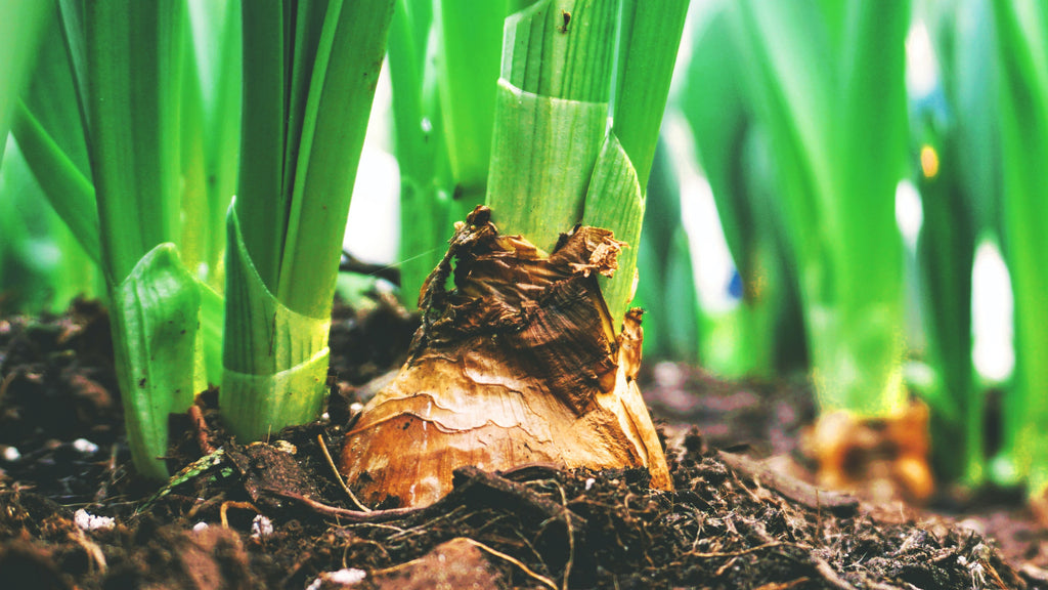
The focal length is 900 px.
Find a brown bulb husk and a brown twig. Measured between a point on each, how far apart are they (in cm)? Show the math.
Brown bulb husk: at (508, 374), depth ≈ 12.0 cm
Brown twig: at (348, 512), depth ≈ 10.9 cm
Gap across the image ≈ 2.5 cm
Depth gap = 12.0 − 10.9 = 1.1 cm
Distance = √(gap across the image² + depth gap²) = √(2.5² + 1.1²) = 2.7 cm
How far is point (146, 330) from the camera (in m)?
0.119
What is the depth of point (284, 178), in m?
0.117
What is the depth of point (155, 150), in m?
0.119
